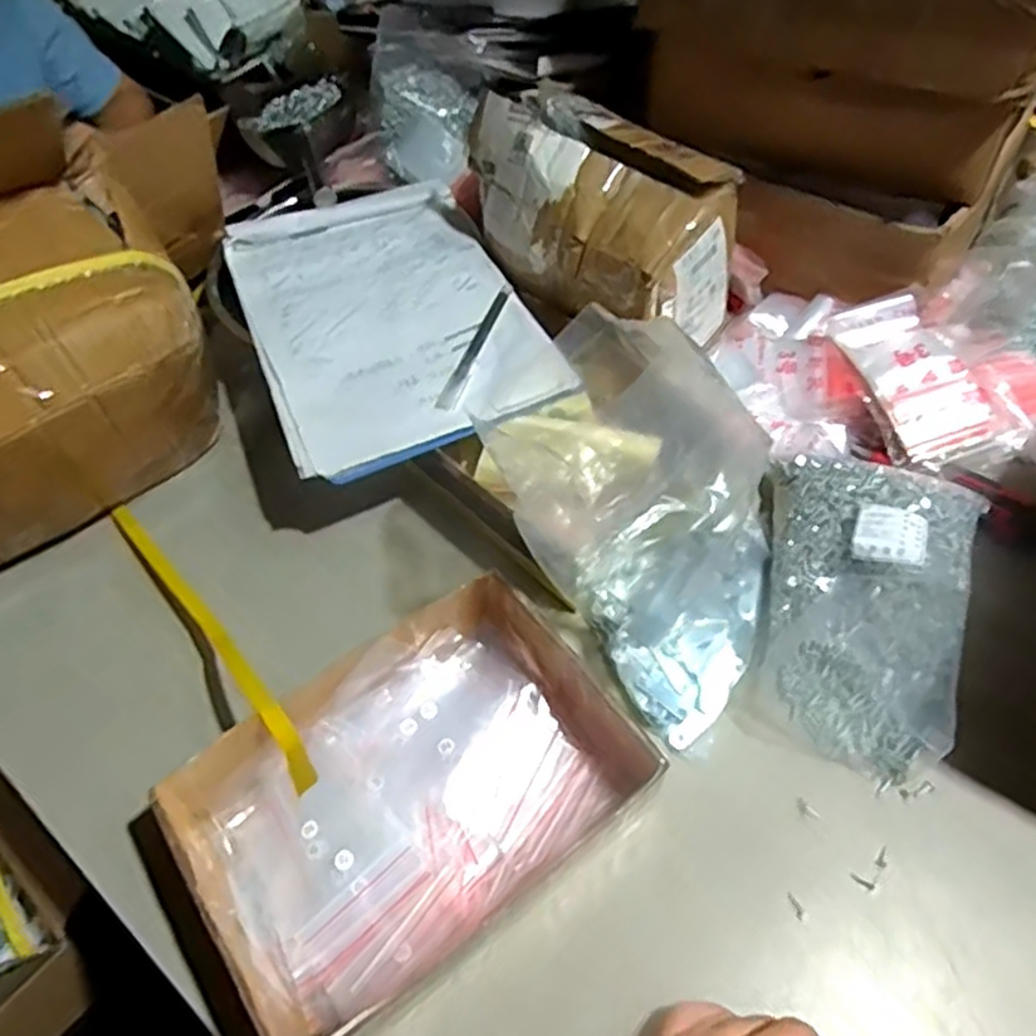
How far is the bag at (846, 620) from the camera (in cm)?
55.9
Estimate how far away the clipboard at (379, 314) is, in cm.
67.4
